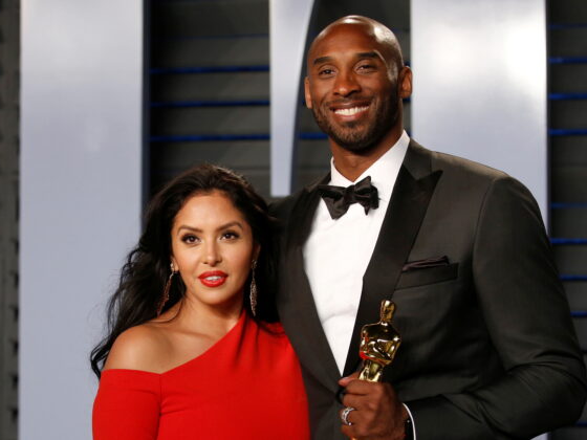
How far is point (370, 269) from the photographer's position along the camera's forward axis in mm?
2081

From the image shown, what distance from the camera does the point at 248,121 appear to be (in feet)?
11.8

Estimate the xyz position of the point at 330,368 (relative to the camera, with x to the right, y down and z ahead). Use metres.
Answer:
(0.09, 0.36, 2.10)

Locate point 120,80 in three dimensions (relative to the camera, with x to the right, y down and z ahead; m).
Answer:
(-0.67, -0.54, 3.32)

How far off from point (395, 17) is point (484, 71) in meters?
0.54

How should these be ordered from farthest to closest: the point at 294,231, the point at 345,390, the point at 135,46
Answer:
the point at 135,46
the point at 294,231
the point at 345,390

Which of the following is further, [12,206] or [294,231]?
[12,206]

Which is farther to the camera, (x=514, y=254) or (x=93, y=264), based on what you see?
(x=93, y=264)

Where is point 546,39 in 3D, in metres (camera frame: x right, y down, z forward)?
(0.90, -0.64, 3.09)

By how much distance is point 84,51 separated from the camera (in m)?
3.34

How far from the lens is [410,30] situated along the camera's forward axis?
11.1ft

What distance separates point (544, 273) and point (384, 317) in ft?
1.39

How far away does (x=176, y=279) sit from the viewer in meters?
2.47

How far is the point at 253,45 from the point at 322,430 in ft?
6.42

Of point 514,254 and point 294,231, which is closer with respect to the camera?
point 514,254

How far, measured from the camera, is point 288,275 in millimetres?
2262

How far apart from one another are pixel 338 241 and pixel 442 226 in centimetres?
29

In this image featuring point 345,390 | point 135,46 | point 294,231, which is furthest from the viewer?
point 135,46

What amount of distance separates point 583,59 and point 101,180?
1.94 metres

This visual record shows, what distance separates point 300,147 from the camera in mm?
3520

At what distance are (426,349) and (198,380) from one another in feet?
1.93

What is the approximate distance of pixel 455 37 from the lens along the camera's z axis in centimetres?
311

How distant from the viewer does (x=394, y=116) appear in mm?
2203
